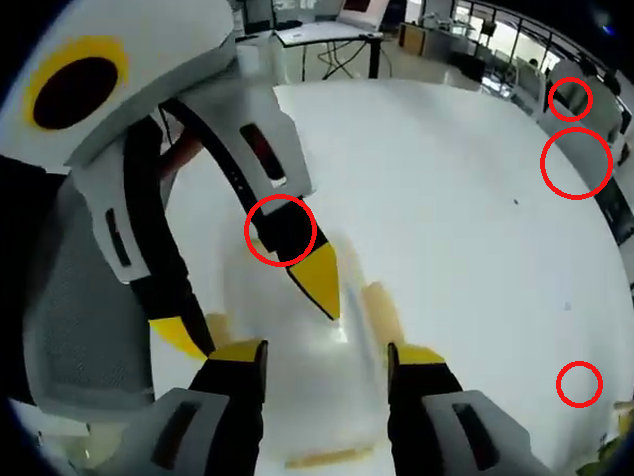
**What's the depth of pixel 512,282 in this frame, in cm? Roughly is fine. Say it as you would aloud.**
twenty-two centimetres

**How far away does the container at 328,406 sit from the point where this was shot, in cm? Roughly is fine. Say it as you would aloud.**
seventeen centimetres

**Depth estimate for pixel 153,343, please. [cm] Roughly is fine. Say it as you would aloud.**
twenty centimetres

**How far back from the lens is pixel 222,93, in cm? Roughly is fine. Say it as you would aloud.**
six centimetres

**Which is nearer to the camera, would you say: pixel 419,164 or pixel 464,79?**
pixel 419,164

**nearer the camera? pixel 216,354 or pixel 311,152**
pixel 216,354

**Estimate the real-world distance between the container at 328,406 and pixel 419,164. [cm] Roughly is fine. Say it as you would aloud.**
thirty-six centimetres

